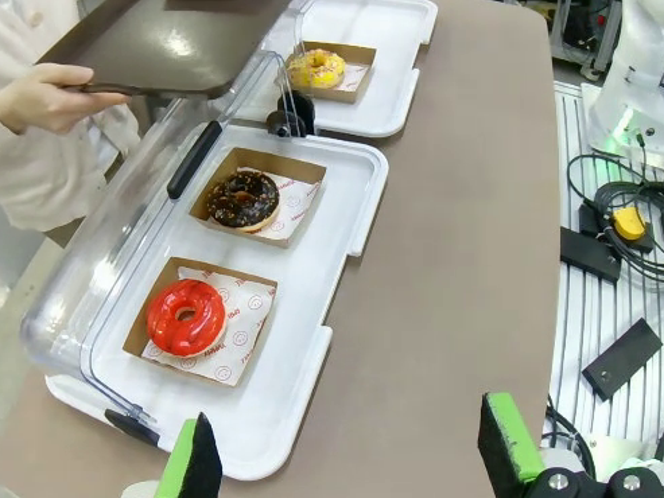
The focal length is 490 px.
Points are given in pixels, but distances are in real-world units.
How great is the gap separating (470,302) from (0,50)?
697mm

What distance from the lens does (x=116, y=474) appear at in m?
0.447

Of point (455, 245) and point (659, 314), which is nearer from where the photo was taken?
point (455, 245)

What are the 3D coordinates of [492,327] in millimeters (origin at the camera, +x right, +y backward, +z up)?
(184, -535, -88)

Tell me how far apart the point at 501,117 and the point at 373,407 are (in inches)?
19.94

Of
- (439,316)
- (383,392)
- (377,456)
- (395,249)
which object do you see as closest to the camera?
(377,456)

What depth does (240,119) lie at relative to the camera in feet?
2.375

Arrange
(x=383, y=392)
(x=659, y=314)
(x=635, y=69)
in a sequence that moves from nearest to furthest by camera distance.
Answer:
(x=383, y=392) < (x=659, y=314) < (x=635, y=69)

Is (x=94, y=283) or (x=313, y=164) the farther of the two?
(x=313, y=164)

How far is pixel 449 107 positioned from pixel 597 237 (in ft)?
1.105

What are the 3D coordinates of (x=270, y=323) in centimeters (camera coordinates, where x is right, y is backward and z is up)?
(-6.8, -53.3, -8.3)

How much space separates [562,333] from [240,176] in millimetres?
527

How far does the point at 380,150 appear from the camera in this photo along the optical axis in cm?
70.0

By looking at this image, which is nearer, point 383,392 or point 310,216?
point 383,392

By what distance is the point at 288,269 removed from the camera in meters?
0.574

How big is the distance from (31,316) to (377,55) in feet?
2.312

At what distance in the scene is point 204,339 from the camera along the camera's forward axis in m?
0.501

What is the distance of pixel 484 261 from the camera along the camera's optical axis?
586 millimetres

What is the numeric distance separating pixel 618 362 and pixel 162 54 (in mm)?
733

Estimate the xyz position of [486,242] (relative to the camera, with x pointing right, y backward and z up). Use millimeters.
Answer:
(197, -601, 9)

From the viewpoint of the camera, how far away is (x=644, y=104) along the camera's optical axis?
2.661ft

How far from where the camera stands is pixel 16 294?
1597 millimetres

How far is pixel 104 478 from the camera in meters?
0.444
